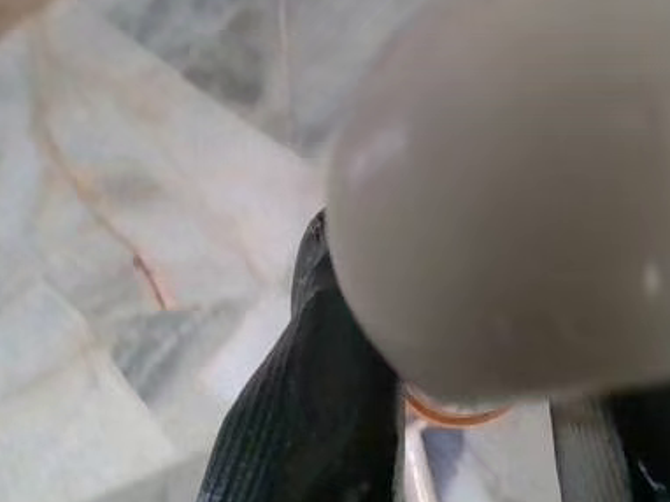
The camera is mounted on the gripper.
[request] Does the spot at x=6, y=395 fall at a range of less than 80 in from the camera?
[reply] Yep.
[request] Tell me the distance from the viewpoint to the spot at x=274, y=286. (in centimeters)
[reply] 84.1 cm from the camera.
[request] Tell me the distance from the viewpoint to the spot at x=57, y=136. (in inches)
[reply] Looks like 37.1 in.
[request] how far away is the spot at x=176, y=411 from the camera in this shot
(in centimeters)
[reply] 82.7 cm or so.
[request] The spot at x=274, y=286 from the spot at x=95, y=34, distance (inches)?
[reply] 17.1 in
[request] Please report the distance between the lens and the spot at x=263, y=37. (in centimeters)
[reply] Close to 93.3 cm.
